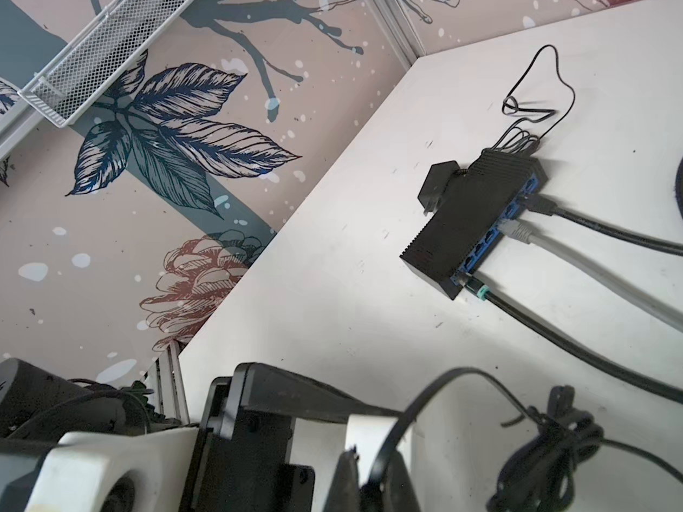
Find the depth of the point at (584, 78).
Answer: I'd say 37.8 cm.
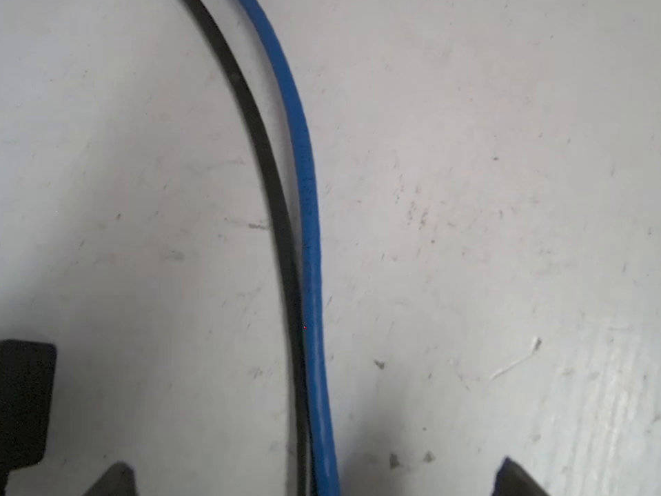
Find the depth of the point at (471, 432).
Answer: I'd say 14.0 cm.
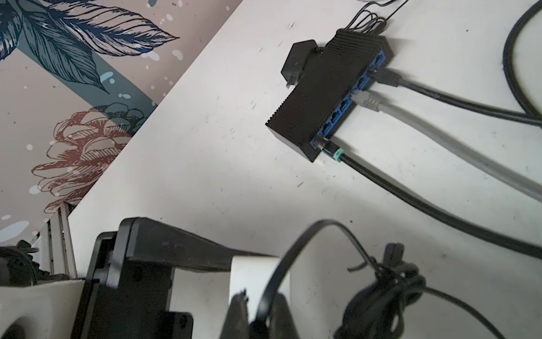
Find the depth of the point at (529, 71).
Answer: I'd say 25.0 cm.
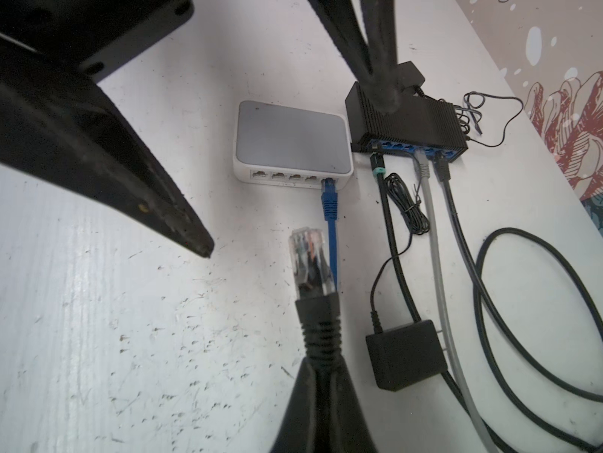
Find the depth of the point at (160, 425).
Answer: I'd say 15.3 cm.
